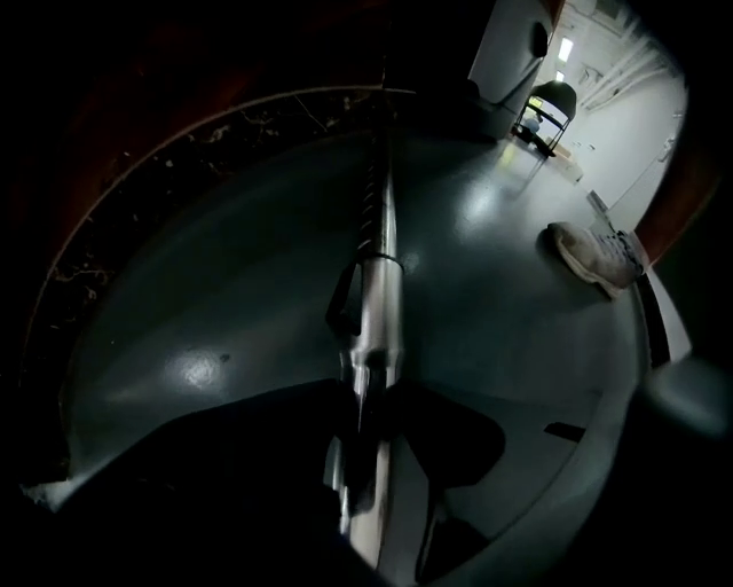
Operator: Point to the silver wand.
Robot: <377, 299>
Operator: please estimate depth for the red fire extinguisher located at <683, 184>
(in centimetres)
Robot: I can't find the red fire extinguisher in this picture.
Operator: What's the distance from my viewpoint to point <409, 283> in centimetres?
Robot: That's 12.6 centimeters.
